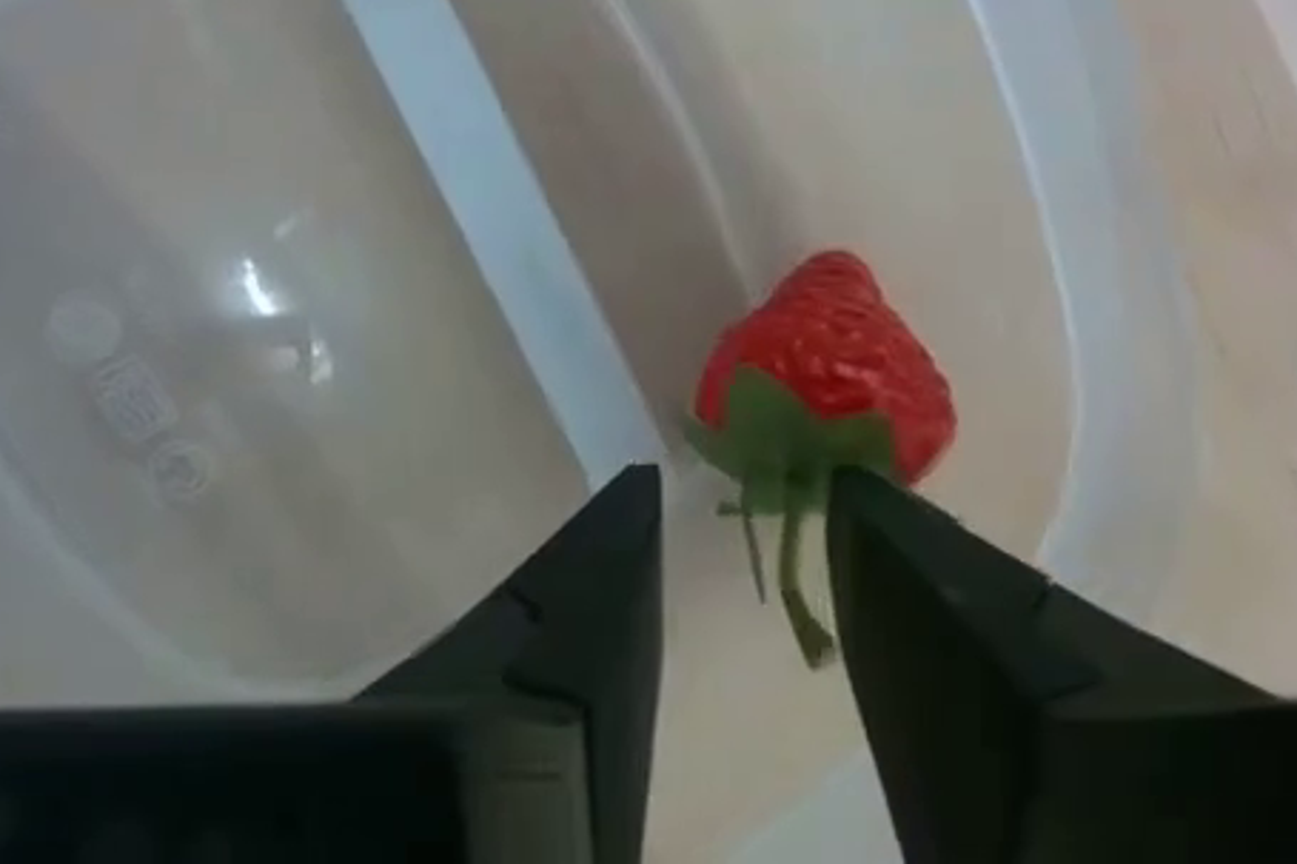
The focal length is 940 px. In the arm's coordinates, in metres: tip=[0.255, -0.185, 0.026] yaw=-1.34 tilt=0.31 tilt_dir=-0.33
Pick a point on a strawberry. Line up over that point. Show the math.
Strawberry: pixel (819, 389)
Where the gripper would land: (741, 479)
Gap right in the image ~ 0.008 m
Gap up in the image ~ 0.012 m
Image right, in the arm's axes = (cos(yaw), sin(yaw)) = (cos(-1.34), sin(-1.34)) = (0.229, -0.973)
Image up, in the arm's axes = (-sin(yaw), cos(yaw)) = (0.973, 0.229)
Move = gap right * image right + gap up * image up = 0.008 * (0.229, -0.973) + 0.012 * (0.973, 0.229) = (0.014, -0.005) m
New position = tip + move = (0.255, -0.185) + (0.014, -0.005) = (0.269, -0.190) m
Length of the move = sqrt(0.014**2 + (-0.005)**2) = 0.015 m
Lined up already (within 0.02 m)? 0.015 < 0.02, so yes
